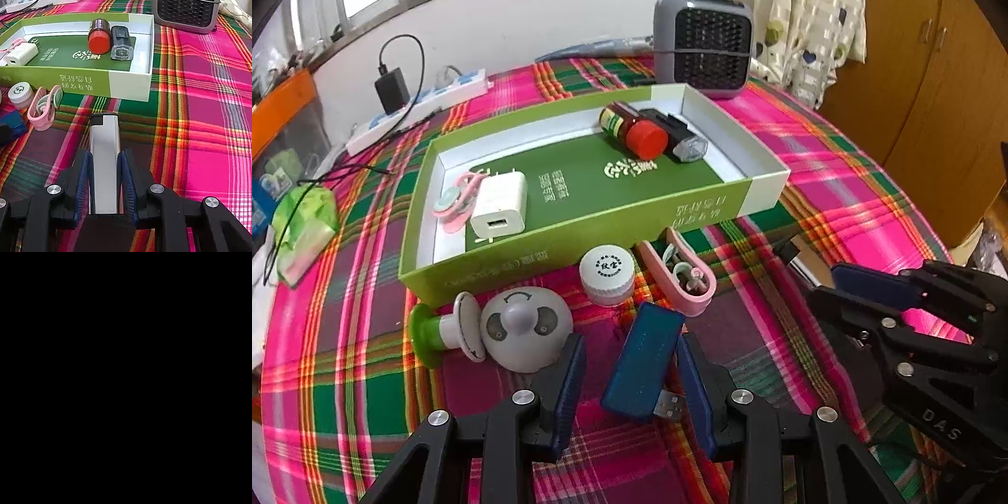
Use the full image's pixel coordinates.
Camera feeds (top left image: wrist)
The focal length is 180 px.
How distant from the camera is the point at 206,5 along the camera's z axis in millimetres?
218

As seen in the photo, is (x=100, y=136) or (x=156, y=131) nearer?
(x=100, y=136)

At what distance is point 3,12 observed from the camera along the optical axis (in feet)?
1.410

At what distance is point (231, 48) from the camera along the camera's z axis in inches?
9.82

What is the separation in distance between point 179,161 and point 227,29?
0.321m

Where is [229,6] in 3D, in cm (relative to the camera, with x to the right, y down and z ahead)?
(27.3, -28.5, 32.8)

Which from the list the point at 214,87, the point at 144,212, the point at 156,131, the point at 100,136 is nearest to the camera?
the point at 144,212

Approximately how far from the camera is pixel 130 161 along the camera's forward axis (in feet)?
0.339

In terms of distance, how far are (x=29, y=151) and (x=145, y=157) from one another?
99 mm

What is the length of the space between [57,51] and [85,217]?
21.9cm

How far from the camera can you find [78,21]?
249 millimetres

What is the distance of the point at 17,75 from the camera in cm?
17.0

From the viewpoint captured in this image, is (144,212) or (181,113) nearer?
(144,212)

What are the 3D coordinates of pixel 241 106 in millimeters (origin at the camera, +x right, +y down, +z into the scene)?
(131, -19, 174)

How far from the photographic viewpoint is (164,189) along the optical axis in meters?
0.082

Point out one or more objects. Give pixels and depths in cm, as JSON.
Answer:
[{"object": "silver rectangular lighter", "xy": [105, 155], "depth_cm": 12.0}]

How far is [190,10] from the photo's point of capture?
231 millimetres

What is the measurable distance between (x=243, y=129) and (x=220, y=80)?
7.3 cm
